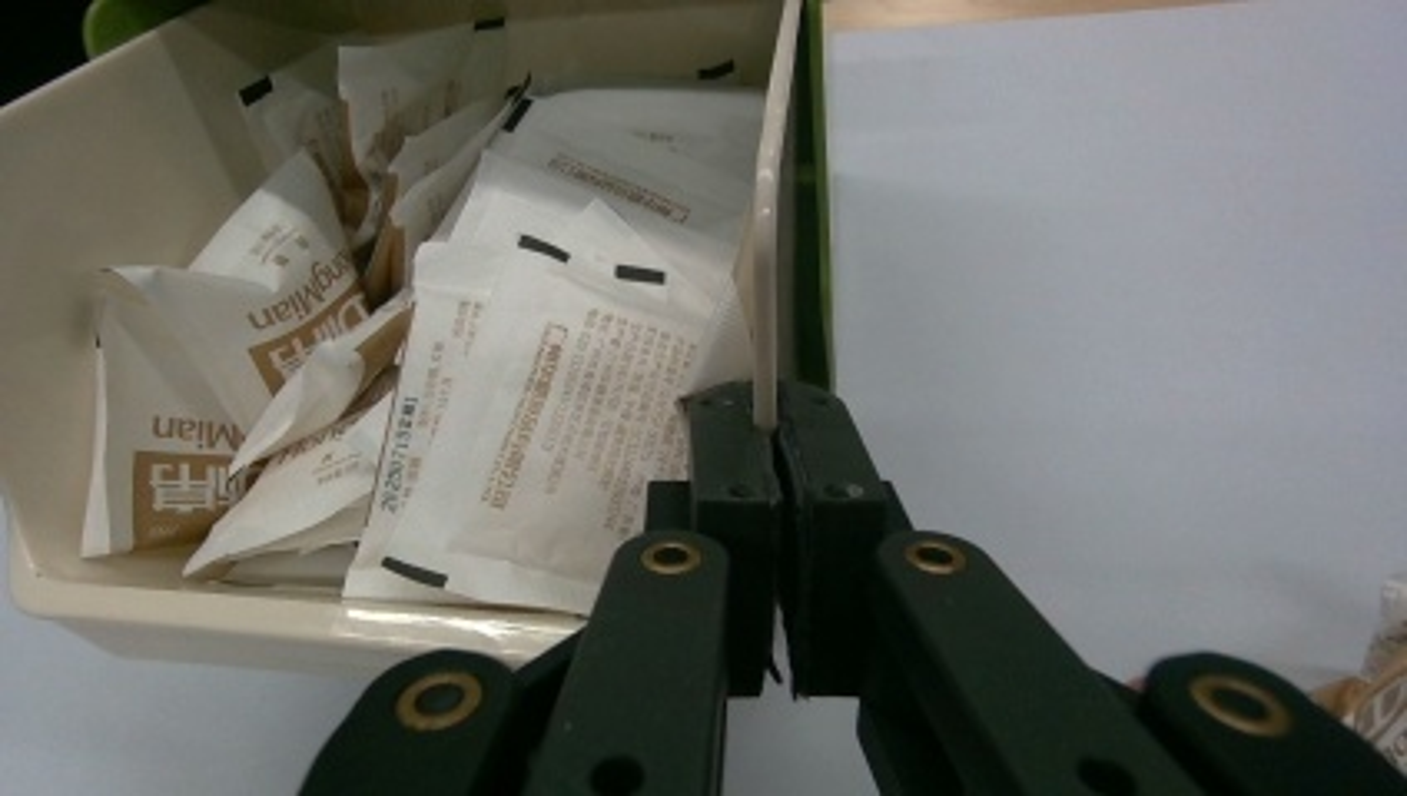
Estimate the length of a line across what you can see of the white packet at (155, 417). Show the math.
Actual size ≈ 2.6 cm
Edge pixels: (98, 414), (233, 422)
Apparent size = √((233 − 98)² + (422 − 414)²) = 135 px
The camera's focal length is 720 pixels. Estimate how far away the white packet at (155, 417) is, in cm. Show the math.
Distance = focal length × actual size / apparent size = 720 × 2.6 / 135 = 13.9 cm
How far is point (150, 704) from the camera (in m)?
0.183
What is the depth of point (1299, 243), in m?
0.225
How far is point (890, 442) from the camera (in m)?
0.199
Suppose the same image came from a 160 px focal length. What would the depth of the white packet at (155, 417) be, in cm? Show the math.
Distance = focal length × actual size / apparent size = 160 × 2.6 / 135 = 3.1 cm
